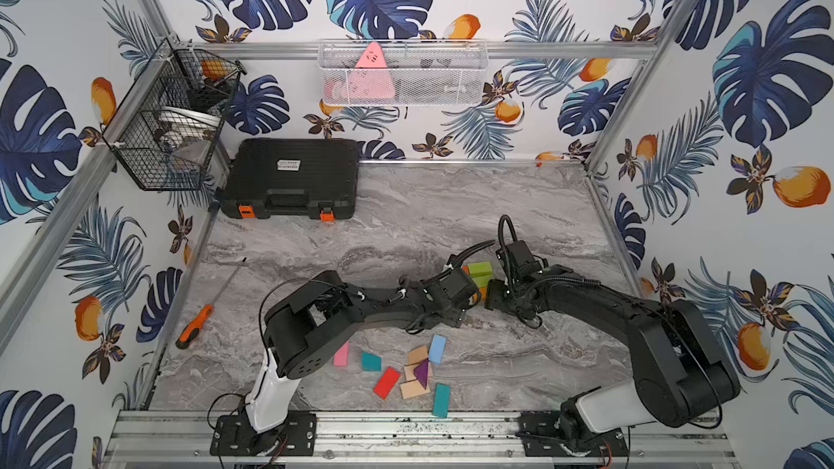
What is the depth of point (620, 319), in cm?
50.5
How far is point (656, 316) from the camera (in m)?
0.493
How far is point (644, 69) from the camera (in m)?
0.979
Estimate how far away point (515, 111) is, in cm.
112.6
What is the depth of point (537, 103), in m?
1.106
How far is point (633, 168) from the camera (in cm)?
106.6
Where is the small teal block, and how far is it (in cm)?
(371, 362), 85.7 cm
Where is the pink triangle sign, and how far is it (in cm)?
(371, 79), 88.2 cm
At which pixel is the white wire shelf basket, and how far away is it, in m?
(454, 71), 0.863 m
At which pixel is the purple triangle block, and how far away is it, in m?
(421, 370), 0.809 m
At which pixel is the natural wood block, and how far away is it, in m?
(412, 389), 0.811 m
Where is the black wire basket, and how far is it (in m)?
(184, 95), 0.958 m
